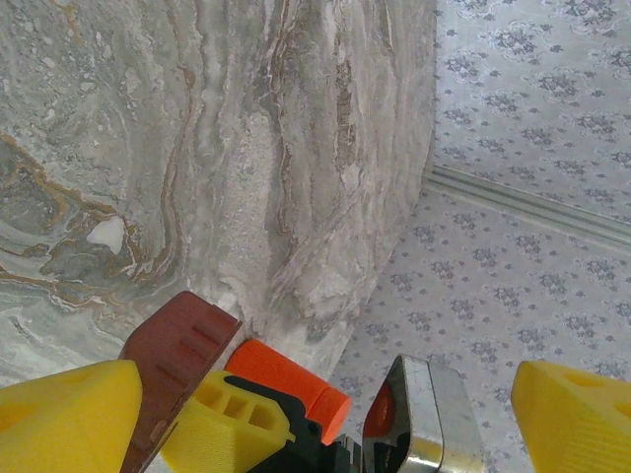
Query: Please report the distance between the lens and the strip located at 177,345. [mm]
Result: That's 106mm.
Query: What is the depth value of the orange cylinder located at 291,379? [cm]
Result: The orange cylinder located at 291,379 sits about 33.8cm away.
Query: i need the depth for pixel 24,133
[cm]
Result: It's roughly 14.6cm from the lens.
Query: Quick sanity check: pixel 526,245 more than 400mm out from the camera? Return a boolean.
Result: true
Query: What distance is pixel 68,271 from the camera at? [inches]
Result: Roughly 7.2in from the viewpoint.
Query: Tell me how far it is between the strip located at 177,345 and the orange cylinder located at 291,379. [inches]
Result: Looks like 9.9in.
